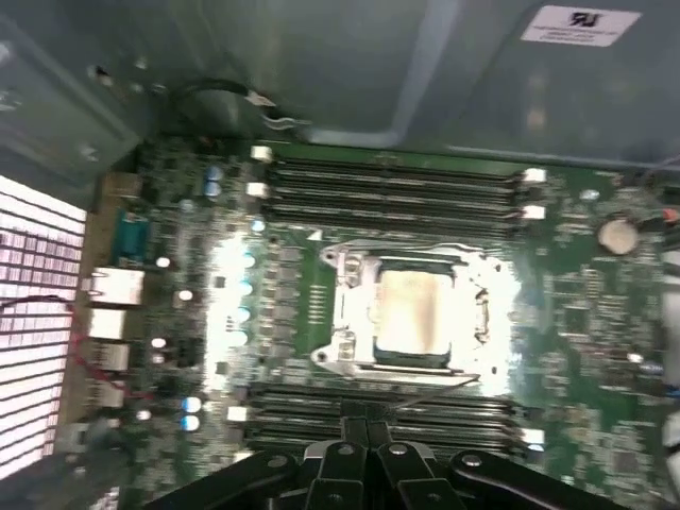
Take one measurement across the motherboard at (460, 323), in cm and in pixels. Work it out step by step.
Real span: about 29.1 cm
Endpoints: (125, 322), (660, 324)
Span in the image = sqrt((660 - 125)^2 + (324 - 322)^2) = 535 px
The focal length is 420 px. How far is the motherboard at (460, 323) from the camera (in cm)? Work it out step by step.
Distance = focal length * real span / span in the image = 420 * 29.1 / 535 = 22.8 cm
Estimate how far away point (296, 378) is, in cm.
22.9
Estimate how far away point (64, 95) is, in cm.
14.3
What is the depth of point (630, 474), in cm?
22.6
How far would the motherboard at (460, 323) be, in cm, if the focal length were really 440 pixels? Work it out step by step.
Distance = focal length * real span / span in the image = 440 * 29.1 / 535 = 23.9 cm
